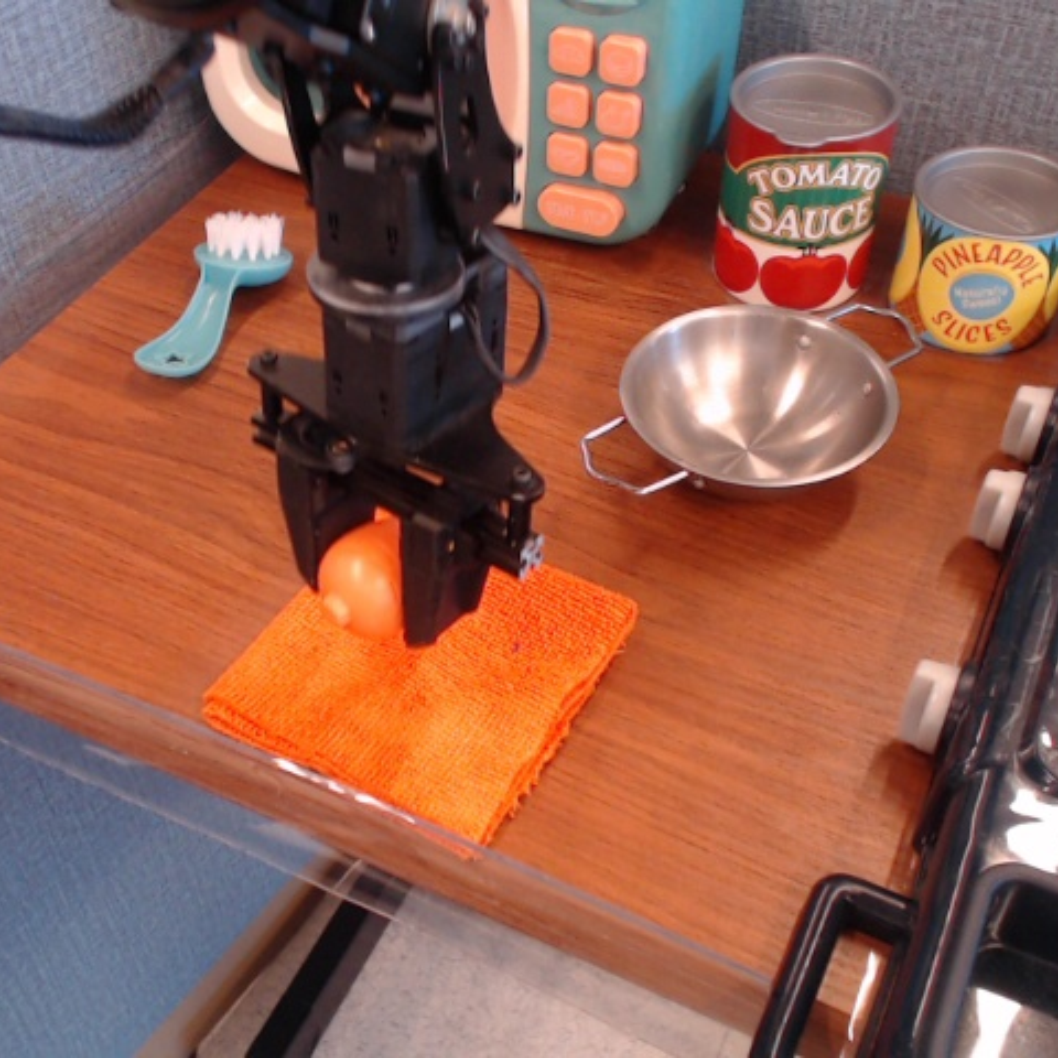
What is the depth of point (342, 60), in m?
0.27
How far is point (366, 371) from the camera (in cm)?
34.7
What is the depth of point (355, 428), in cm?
36.1
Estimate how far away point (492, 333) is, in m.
0.37
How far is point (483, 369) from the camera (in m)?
0.37
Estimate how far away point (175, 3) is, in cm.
22.7
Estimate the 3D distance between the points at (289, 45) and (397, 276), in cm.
7.1
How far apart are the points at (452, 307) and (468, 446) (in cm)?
3.7
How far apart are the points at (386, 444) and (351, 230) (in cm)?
5.9
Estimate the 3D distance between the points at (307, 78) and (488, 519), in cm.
12.1
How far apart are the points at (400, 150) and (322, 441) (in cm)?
10.2
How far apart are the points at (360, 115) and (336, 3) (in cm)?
6.6
